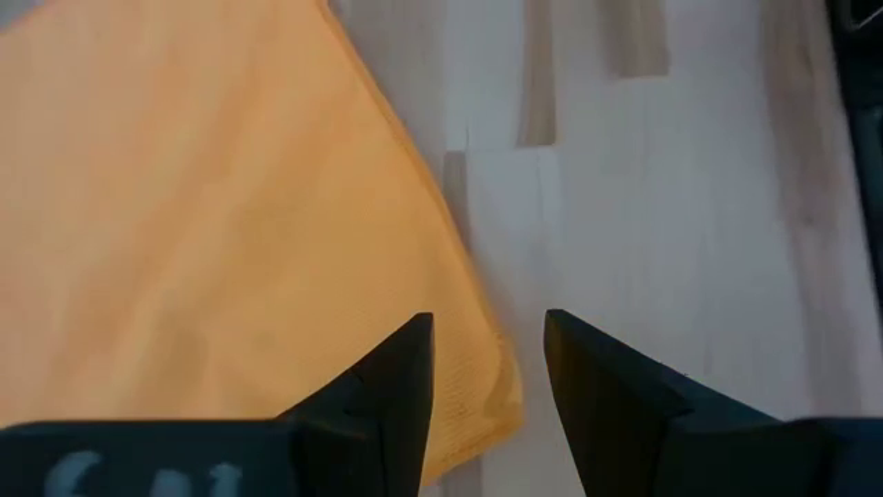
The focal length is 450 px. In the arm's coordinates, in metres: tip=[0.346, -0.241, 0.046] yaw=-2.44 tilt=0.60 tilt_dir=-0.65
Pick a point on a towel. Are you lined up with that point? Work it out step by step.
Towel: at (228, 235)
Going straight down, the gripper lands at: (495, 339)
Gap right in the image ≈ -0.117 m
Gap up in the image ≈ 0.047 m
Image right, in the arm's axes = (cos(yaw), sin(yaw)) = (cos(-2.44), sin(-2.44)) = (-0.764, -0.645)
Image up, in the arm's axes = (-sin(yaw), cos(yaw)) = (0.645, -0.764)
Move = gap right × image right + gap up × image up = -0.117 × (-0.764, -0.645) + 0.047 × (0.645, -0.764) = (0.120, 0.040) m
Target = tip + move = (0.346, -0.241) + (0.120, 0.040) = (0.466, -0.201) m
Length of the move = √(0.120² + 0.040²) = 0.126 m
Lined up (within 0.02 m)? 0.126 ≥ 0.02, so no
